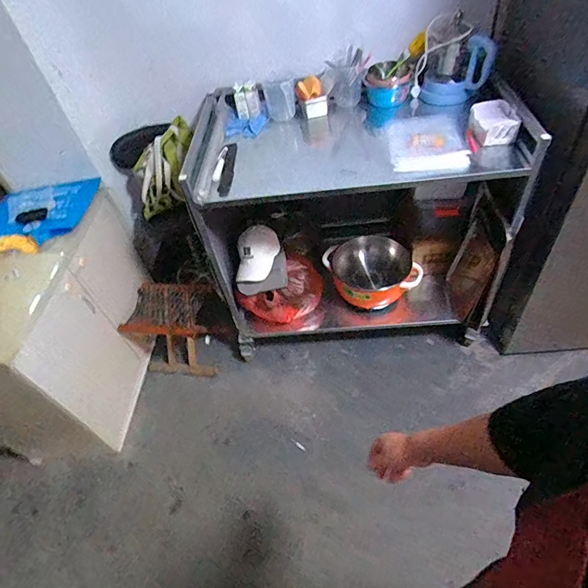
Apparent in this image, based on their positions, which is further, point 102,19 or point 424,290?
point 424,290

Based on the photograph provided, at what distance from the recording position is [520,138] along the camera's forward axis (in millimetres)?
1130

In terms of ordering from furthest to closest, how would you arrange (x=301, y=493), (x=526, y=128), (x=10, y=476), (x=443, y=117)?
(x=10, y=476) → (x=301, y=493) → (x=443, y=117) → (x=526, y=128)

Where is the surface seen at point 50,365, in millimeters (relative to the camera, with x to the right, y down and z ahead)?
(-831, 242, 1370)

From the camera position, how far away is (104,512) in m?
1.500

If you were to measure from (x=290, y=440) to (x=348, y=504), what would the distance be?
0.327 meters

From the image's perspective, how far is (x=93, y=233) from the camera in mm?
1677

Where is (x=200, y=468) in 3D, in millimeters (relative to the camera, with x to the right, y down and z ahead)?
(-368, 691, 1590)

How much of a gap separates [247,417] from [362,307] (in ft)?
2.237

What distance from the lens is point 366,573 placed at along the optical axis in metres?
1.303

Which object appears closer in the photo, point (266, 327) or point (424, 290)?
point (266, 327)

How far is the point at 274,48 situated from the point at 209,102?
1.092 feet

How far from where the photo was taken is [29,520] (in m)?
1.509

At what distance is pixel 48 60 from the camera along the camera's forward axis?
1.380 meters

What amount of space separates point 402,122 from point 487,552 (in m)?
1.414

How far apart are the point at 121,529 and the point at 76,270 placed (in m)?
0.957

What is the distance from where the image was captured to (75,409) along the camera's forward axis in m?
1.449

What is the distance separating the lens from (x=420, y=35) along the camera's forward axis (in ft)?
4.346

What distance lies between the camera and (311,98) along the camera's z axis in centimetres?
145.2

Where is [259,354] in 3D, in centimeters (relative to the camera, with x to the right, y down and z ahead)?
(-15.7, 27.5, 184.1)

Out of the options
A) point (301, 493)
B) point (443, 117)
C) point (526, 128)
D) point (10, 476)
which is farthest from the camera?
point (10, 476)

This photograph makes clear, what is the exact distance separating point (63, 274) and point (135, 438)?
731 millimetres

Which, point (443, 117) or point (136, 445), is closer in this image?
point (443, 117)
